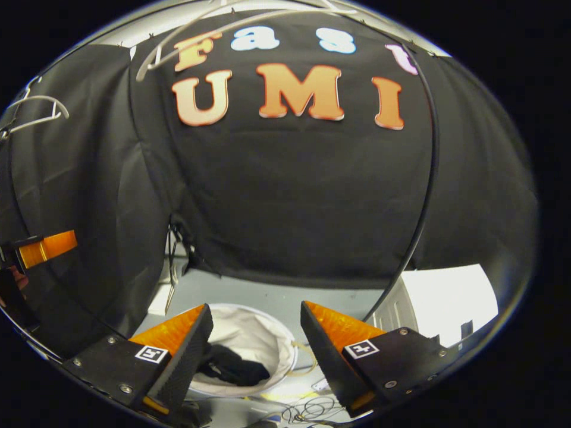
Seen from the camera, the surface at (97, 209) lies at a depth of 595mm.
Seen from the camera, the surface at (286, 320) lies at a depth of 891mm.
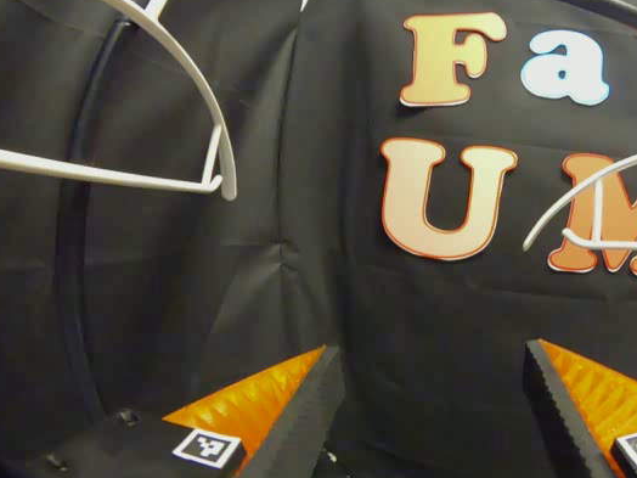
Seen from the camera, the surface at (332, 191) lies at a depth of 1069mm.
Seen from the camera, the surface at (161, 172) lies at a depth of 708mm.
